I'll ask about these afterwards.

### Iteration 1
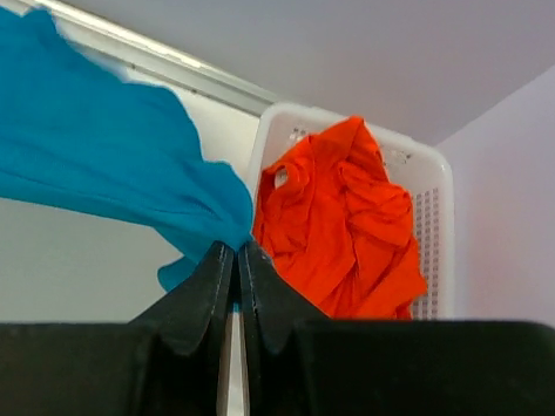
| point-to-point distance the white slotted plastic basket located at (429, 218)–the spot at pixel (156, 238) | 0.35 m |
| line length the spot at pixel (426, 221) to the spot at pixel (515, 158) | 0.13 m |
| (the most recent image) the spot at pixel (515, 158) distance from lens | 0.54 m |

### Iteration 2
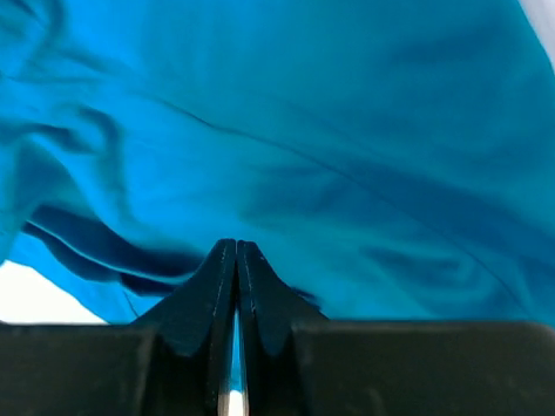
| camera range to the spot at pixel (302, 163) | 0.14 m |
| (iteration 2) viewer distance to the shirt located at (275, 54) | 0.11 m |

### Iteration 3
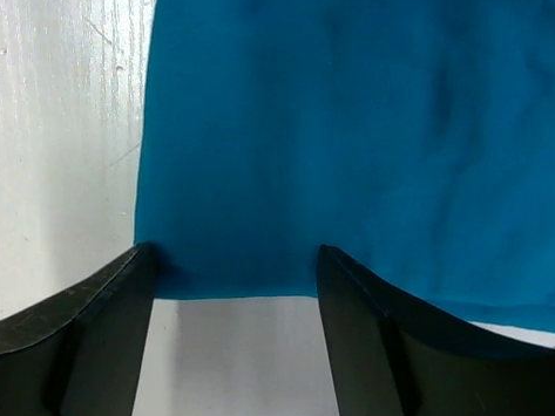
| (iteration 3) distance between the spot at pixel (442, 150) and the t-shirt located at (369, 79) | 0.04 m |
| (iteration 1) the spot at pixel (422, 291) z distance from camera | 0.57 m |
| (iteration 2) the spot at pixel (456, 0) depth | 0.10 m |
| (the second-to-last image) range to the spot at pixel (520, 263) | 0.16 m |
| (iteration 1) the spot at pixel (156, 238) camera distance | 0.58 m |
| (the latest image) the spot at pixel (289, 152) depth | 0.16 m |
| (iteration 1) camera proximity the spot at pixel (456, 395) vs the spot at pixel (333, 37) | the spot at pixel (456, 395) |
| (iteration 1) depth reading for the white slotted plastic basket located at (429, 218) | 0.62 m |
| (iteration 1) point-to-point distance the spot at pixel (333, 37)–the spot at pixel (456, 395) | 0.57 m |
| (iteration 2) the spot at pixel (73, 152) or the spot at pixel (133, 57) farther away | the spot at pixel (73, 152) |
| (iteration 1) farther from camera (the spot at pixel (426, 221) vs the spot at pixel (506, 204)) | the spot at pixel (426, 221) |
